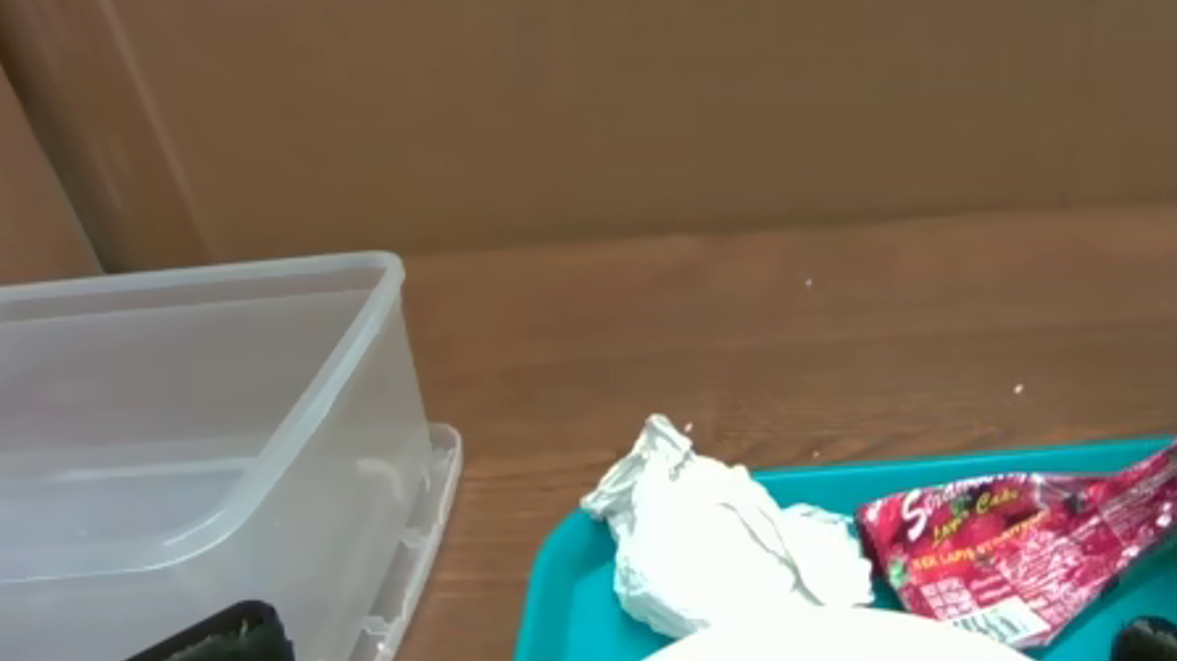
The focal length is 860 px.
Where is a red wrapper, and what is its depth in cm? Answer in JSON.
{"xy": [1001, 551], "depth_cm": 30.2}
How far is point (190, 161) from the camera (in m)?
0.626
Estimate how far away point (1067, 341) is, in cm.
44.9
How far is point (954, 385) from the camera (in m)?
0.424
